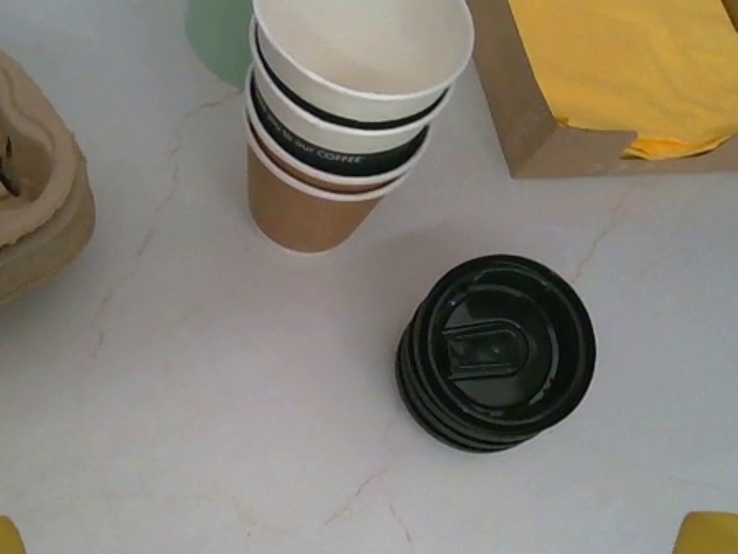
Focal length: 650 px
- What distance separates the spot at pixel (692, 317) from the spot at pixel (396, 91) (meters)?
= 0.267
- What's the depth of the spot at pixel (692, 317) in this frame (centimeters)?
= 43.9
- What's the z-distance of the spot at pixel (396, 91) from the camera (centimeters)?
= 30.6
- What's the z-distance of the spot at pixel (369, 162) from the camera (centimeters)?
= 28.0
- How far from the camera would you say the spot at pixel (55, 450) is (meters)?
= 0.299
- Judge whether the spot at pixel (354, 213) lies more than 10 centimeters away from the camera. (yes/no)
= yes
